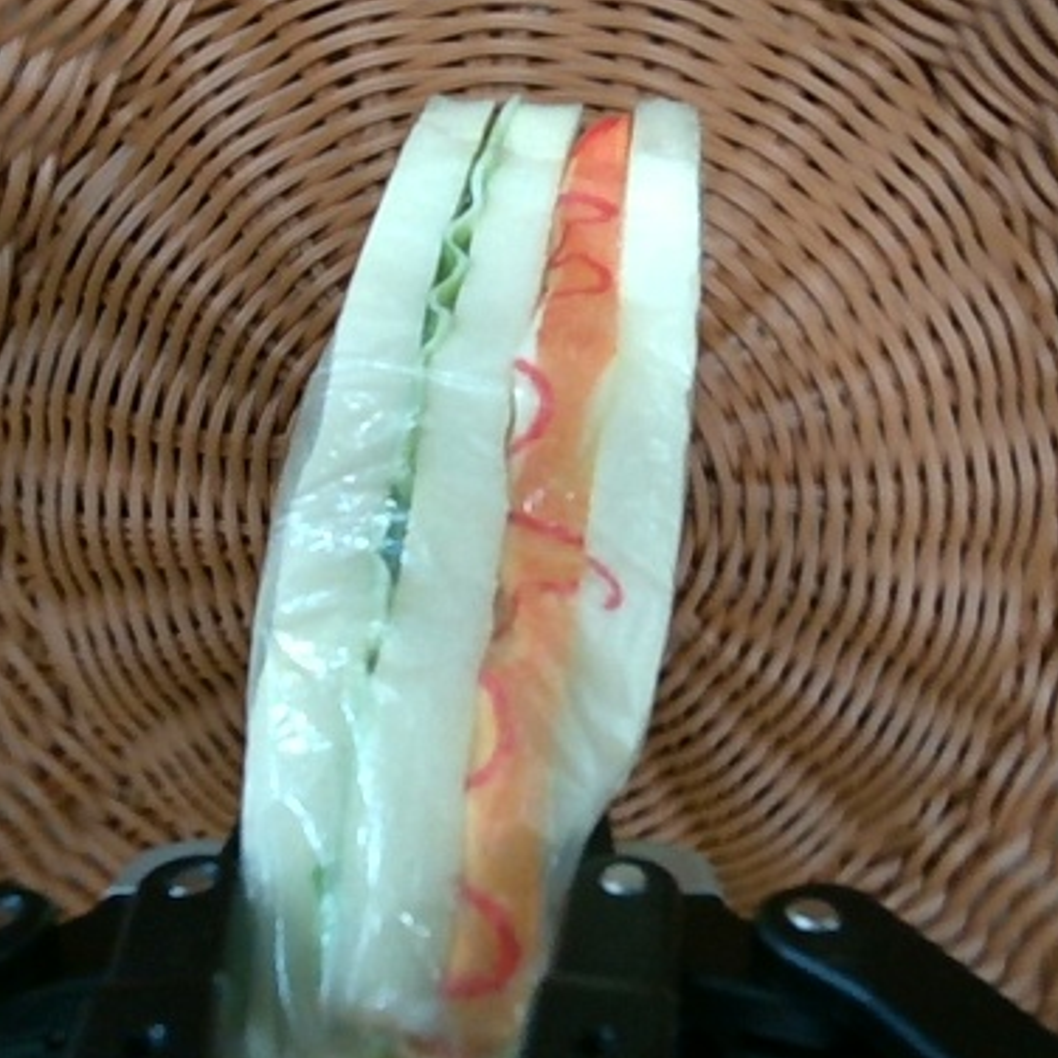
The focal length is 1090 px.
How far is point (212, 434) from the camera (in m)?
0.218
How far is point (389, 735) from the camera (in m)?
0.126
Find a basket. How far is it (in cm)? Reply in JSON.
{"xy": [1022, 316], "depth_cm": 20.7}
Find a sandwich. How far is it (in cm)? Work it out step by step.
Pixel: (491, 600)
Edges: (262, 572), (665, 632)
Apparent span = √((665 - 262)² + (632 - 572)²) = 407 px
Actual span ≈ 5.1 cm
Distance = focal length × actual span / apparent span = 1090 × 5.1 / 407 = 13.7 cm
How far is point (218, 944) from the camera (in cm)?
10.7
